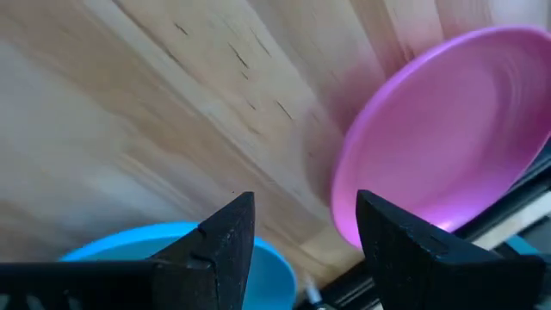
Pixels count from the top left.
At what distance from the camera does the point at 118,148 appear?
15.9 cm.
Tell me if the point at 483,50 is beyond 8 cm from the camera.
Yes.
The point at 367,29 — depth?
16.4 cm.
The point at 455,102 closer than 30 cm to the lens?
Yes.
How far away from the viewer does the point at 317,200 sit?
23.6 cm.
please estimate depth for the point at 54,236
17.8 cm.
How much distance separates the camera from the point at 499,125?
24.3 cm.
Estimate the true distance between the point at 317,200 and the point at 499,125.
17.4 cm.
